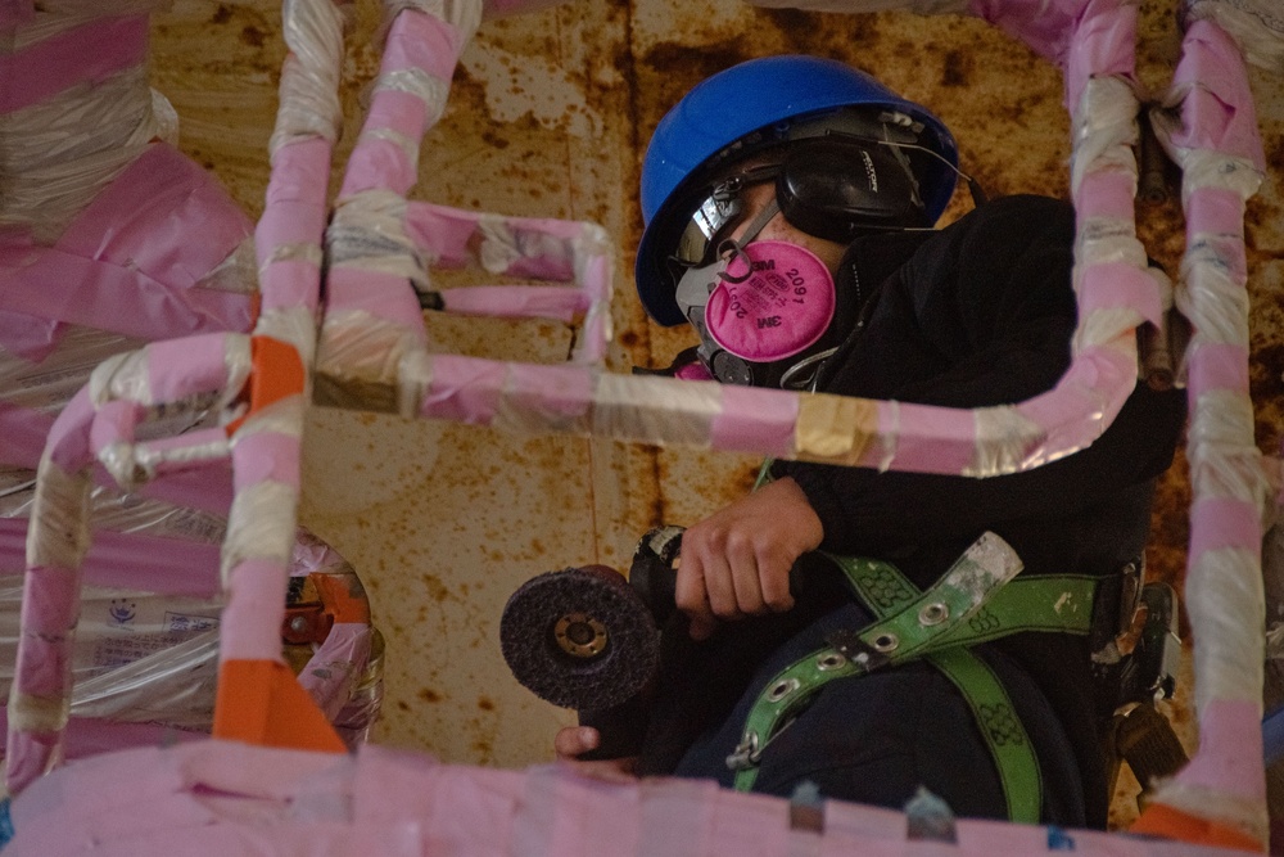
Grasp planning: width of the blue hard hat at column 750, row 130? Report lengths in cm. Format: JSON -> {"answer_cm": 22.8}
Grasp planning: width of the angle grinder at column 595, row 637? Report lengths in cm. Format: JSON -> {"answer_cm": 10.3}
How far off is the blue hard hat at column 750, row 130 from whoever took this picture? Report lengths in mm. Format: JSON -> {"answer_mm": 1635}
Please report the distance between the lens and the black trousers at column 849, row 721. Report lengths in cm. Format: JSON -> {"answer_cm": 128.6}
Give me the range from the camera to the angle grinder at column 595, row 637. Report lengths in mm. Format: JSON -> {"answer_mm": 1286}
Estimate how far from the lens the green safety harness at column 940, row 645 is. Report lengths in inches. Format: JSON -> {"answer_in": 52.1}
